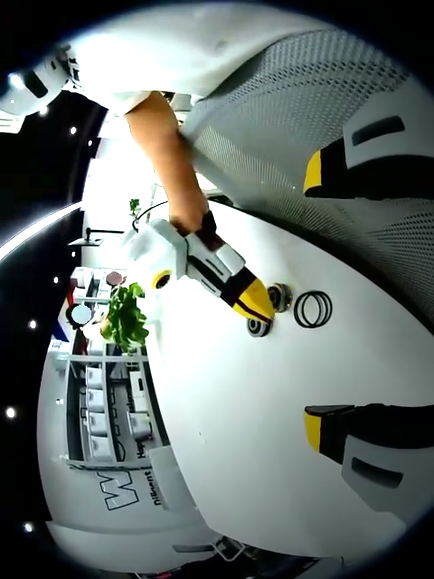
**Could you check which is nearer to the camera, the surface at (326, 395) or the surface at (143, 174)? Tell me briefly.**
The surface at (326, 395) is closest.

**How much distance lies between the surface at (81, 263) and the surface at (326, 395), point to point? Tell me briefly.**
My estimate is 658.4 cm.

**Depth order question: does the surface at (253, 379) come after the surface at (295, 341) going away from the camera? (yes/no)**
yes

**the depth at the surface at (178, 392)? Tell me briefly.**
Somewhere near 66.1 cm.

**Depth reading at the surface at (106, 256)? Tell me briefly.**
Approximately 503.6 cm.

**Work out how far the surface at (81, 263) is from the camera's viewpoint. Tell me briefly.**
Estimated at 485.1 cm.

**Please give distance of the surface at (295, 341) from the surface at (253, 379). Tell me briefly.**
I'd say 11.4 cm.

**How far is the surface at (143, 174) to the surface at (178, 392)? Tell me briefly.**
575.7 cm

